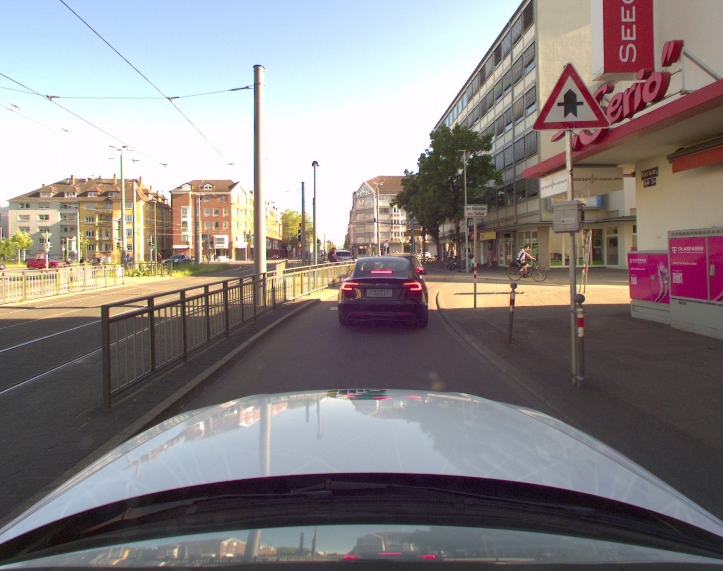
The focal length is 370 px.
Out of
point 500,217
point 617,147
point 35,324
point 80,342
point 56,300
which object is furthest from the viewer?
point 500,217

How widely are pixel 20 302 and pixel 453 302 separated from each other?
13080 mm

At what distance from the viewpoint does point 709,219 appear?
647cm

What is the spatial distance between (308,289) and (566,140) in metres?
8.77

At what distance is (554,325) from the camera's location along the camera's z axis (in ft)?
23.8

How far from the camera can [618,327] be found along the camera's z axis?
22.5ft

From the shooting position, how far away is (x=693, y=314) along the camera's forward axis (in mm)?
6385

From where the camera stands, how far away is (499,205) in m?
32.0

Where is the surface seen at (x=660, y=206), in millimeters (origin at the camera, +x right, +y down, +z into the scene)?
(6009, -1600, 7416)

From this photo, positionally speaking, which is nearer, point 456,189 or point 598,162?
point 598,162

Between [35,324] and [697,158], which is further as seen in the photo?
[35,324]

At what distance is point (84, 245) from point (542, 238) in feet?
263

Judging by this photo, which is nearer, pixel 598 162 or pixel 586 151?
pixel 586 151

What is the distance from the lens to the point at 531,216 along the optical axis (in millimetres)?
26878

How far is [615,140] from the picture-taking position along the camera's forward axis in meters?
6.34

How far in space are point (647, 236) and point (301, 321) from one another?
7552 millimetres

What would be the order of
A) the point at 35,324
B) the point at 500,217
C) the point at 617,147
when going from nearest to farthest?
the point at 617,147, the point at 35,324, the point at 500,217

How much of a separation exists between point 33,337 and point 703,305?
37.3ft

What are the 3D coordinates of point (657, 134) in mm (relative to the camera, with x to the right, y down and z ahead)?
(4965, -2505, 6063)

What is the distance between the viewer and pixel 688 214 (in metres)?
6.84

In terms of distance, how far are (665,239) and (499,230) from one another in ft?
75.3

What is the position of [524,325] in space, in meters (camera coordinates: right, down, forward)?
(3.20, 0.74, 7.40)

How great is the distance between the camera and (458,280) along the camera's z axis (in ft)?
60.0
